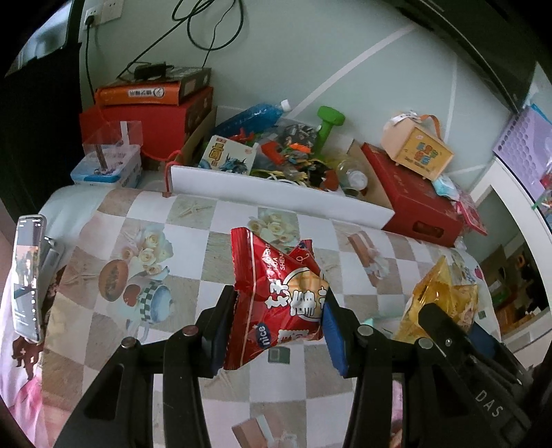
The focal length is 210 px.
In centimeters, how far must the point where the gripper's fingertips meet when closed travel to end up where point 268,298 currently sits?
3.5

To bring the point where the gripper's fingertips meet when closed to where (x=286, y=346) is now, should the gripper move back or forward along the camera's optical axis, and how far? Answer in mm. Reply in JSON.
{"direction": "forward", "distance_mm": 83}

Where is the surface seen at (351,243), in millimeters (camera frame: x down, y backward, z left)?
(10, -321, -120)

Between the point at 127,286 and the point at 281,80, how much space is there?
0.550 metres

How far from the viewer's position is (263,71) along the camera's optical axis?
0.415 meters

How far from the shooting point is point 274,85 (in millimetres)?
448

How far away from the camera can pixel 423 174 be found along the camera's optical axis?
20.36 inches

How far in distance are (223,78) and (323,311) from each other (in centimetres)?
57.5

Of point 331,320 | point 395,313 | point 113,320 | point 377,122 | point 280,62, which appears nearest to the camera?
point 331,320

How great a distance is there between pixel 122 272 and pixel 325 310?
0.238 metres

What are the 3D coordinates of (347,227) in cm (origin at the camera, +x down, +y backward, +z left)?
(-1.7, -34.4, -12.2)

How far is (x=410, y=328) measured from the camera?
0.406 feet

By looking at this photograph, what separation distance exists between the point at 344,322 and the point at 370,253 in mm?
273

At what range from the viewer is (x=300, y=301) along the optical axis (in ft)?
0.314

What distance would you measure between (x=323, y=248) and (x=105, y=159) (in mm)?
445

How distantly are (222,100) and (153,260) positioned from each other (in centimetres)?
46.9

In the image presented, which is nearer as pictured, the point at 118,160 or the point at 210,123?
the point at 118,160

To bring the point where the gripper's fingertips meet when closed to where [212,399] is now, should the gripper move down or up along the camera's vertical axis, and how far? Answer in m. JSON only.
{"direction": "down", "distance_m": 0.126}

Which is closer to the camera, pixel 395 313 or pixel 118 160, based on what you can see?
pixel 395 313

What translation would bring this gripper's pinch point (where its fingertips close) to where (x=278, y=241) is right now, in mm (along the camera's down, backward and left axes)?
(-29, -156, -4)

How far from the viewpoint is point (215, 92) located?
1.494 ft

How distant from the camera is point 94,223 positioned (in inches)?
8.78

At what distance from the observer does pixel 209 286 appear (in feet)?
0.753

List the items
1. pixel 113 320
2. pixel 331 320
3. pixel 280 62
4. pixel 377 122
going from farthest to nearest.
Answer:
pixel 377 122 > pixel 280 62 > pixel 113 320 > pixel 331 320

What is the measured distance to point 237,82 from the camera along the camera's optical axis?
0.436 metres

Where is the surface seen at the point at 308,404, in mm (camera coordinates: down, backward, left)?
(182, -176, -37)

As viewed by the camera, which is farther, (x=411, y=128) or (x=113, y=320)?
(x=411, y=128)
